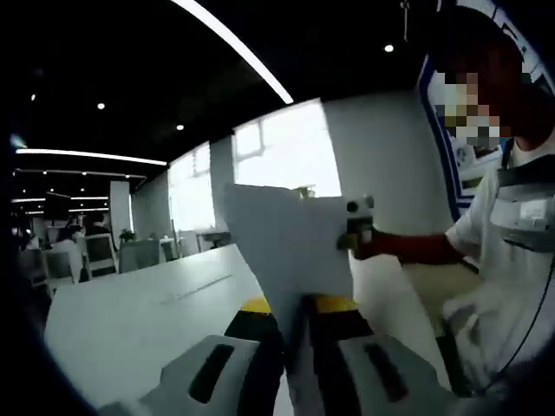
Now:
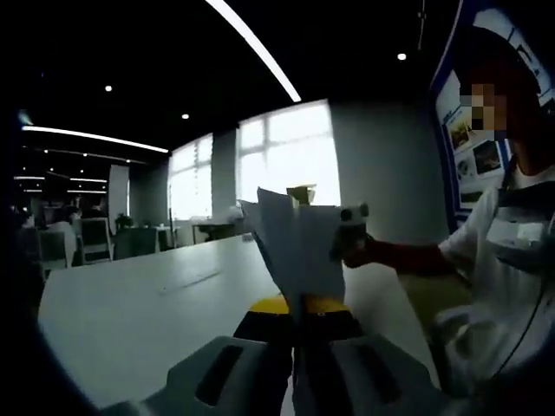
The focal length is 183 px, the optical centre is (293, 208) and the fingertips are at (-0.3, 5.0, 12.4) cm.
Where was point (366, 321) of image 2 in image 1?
[375, 317]
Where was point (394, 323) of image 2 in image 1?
[403, 317]
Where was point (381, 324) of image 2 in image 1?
[390, 319]
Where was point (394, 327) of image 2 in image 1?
[404, 321]
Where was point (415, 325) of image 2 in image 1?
[425, 318]
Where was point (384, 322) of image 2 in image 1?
[394, 317]
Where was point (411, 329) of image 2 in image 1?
[421, 323]
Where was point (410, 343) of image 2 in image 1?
[418, 338]
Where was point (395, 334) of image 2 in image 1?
[404, 328]
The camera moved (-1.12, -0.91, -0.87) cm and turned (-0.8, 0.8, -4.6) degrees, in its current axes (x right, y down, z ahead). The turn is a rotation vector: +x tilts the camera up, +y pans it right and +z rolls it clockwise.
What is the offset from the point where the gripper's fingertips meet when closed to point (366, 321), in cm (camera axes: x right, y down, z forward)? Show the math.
Same point in image 1: (375, 317)
Lens distortion: too large to triangulate
Depth by eye ≈ 25.7 cm
Right of the camera ≈ 12.7 cm
Down from the camera ≈ 19.8 cm
Offset = (right, down, depth) - fingertips = (12.7, 19.8, 25.7) - (-0.3, 5.0, 12.4) = (13.0, 14.8, 13.3) cm
Between the fingers? no
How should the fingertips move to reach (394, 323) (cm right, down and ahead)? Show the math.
Same point in image 1: (403, 317)
Lens distortion: too large to triangulate
Depth by eye ≈ 23.0 cm
Right of the camera ≈ 17.0 cm
Down from the camera ≈ 19.5 cm
Offset = (right, down, depth) - fingertips = (17.0, 19.5, 23.0) - (-0.3, 5.0, 12.4) = (17.3, 14.5, 10.6) cm
Between the fingers? no
